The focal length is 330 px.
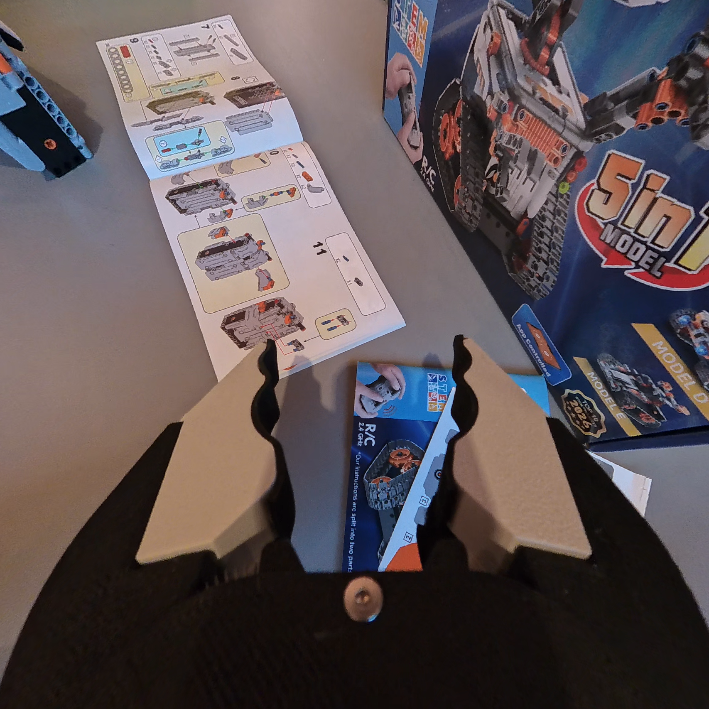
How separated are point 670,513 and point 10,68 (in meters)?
0.47

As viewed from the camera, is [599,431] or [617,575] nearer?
[617,575]

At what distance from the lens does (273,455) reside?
0.260 feet

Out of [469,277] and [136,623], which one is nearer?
[136,623]

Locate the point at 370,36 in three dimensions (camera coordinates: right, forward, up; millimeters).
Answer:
(18, 346, 318)

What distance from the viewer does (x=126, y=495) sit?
0.07 meters

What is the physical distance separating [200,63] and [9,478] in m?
0.36

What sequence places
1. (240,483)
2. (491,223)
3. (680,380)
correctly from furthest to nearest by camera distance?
(491,223) > (680,380) > (240,483)

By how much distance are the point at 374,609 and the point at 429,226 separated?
0.26 m

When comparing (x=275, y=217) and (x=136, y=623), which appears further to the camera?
(x=275, y=217)

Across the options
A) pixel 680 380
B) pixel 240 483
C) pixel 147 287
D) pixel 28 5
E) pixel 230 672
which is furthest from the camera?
pixel 28 5

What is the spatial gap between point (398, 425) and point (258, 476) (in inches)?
5.40

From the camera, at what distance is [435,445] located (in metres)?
0.20

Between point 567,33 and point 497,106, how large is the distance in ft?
0.15

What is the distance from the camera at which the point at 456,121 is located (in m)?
0.21

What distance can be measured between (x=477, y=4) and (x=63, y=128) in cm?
27.4

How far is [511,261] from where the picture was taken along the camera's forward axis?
20.5 centimetres

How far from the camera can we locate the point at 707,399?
12.3cm

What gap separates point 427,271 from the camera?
0.813ft

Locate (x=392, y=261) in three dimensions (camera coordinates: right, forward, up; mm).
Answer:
(29, 250, 69)

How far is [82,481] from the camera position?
19.1cm

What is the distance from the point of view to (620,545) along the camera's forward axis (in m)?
0.06

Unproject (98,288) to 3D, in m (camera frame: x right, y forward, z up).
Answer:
(-0.171, 0.234, 0.044)
